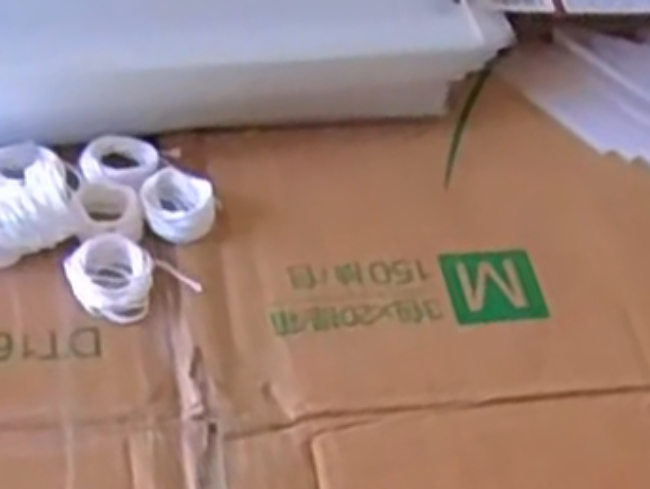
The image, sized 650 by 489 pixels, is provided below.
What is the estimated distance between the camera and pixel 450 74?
524 millimetres

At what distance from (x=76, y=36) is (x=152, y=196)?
0.258 ft

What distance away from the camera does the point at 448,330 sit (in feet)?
1.529

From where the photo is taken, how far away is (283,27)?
20.75 inches

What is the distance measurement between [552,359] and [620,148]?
113mm

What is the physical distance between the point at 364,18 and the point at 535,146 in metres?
0.085

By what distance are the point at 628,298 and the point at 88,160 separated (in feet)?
0.671

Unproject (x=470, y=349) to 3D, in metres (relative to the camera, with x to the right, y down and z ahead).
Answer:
(0.050, 0.036, 0.460)

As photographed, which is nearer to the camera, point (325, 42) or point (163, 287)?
point (163, 287)

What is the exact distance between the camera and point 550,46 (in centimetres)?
57.5

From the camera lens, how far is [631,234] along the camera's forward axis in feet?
1.658

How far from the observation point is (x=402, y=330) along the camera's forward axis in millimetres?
466

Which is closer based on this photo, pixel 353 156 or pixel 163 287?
pixel 163 287

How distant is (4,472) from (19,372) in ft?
0.128

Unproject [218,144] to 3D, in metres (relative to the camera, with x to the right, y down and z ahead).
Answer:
(-0.042, -0.039, 0.524)

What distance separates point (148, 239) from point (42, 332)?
0.179 feet

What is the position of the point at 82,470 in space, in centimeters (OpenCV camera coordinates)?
(-7.6, 7.1, 41.7)

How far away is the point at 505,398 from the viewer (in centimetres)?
44.7

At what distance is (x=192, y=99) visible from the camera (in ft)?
1.702

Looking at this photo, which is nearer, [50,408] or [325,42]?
[50,408]

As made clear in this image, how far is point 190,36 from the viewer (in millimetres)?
523
